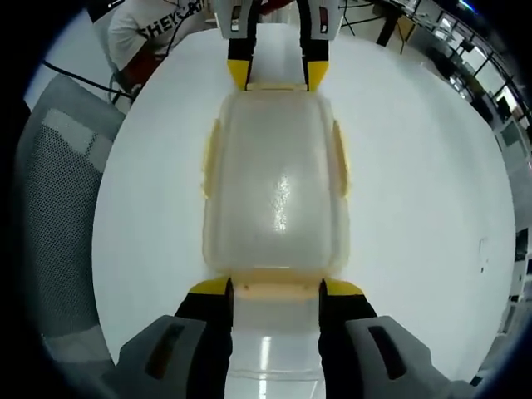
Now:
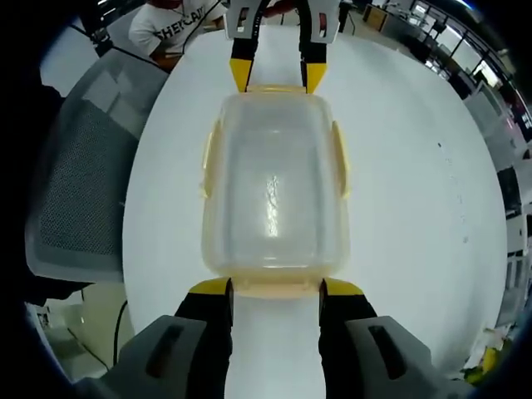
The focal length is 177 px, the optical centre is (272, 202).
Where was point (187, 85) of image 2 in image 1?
[134, 159]
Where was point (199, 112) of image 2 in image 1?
[147, 251]
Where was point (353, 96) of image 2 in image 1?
[421, 223]
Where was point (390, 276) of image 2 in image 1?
out of view
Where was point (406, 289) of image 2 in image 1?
out of view
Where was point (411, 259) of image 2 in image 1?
out of view
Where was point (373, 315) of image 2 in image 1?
on the gripper
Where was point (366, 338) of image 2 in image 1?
on the gripper
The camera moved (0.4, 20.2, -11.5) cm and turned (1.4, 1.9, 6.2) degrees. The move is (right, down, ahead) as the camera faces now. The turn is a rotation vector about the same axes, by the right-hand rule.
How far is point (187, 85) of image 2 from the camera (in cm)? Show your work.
Same point in image 1: (134, 159)
Lens distortion: too large to triangulate
Depth ~ 25.9 cm
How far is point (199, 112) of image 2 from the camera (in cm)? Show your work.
Same point in image 1: (147, 251)
Lens distortion: too large to triangulate
Depth ~ 23.7 cm
